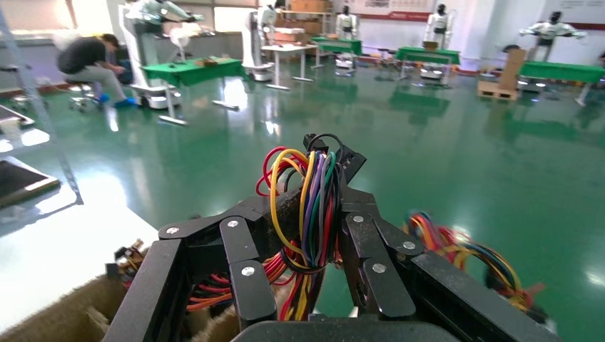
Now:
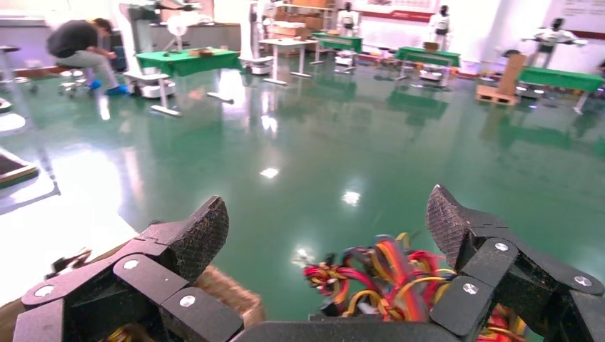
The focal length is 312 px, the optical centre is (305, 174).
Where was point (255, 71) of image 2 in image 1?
[257, 78]
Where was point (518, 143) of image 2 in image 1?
[522, 137]
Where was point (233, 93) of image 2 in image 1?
[237, 100]
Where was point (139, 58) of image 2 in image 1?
[146, 71]
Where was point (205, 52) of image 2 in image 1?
[210, 61]
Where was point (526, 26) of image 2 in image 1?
[524, 21]
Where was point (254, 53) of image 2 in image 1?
[256, 60]
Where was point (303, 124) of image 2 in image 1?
[306, 127]
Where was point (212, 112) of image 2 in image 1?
[218, 120]
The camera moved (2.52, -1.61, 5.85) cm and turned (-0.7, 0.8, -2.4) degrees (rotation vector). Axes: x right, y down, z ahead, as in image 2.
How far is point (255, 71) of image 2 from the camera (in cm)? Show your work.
Same point in image 1: (257, 78)
Lens distortion: small
With the camera's turn undone = (257, 78) rotated by (0.7, -0.8, 2.4) degrees = (257, 72)
Shift in x = 257 − 255 = 2 px, too small to triangulate
Depth by eye ≈ 592.4 cm
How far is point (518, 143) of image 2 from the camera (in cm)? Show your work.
Same point in image 1: (522, 137)
Lens distortion: small
With the camera's turn undone = (522, 137) rotated by (0.7, -0.8, 2.4) degrees = (517, 142)
Shift in x = 517 − 518 = -1 px, too small to triangulate
Depth by eye ≈ 373.5 cm
